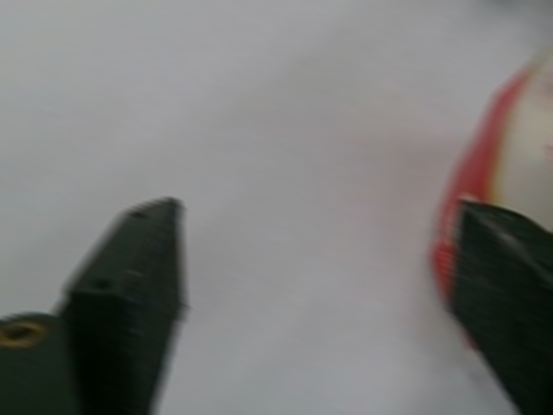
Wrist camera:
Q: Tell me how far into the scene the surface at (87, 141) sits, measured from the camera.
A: 21.9 cm
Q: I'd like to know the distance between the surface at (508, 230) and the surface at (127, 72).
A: 19.8 cm
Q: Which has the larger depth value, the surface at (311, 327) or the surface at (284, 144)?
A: The surface at (284, 144)
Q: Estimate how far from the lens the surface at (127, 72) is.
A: 24.3 cm
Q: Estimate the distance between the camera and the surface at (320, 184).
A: 22.9 cm
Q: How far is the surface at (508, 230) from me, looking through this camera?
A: 9.2 cm
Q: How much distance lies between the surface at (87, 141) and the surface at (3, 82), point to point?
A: 4.9 cm
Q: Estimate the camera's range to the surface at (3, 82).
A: 22.8 cm
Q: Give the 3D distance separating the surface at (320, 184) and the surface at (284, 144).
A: 2.6 cm
